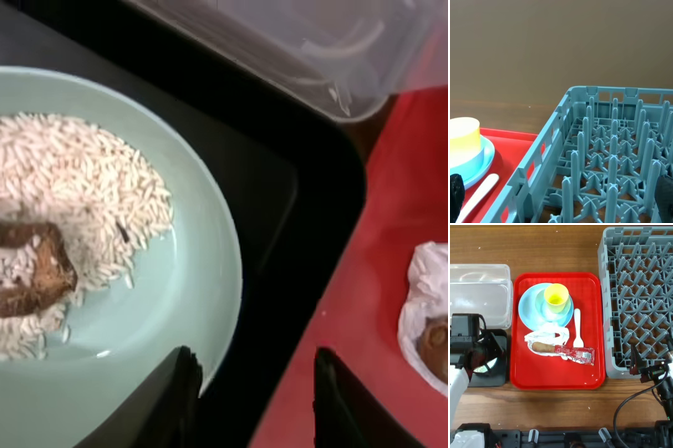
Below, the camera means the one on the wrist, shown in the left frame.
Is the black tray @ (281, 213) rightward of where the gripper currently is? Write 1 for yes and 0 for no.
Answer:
1
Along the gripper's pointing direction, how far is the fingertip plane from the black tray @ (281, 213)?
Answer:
91 millimetres forward.
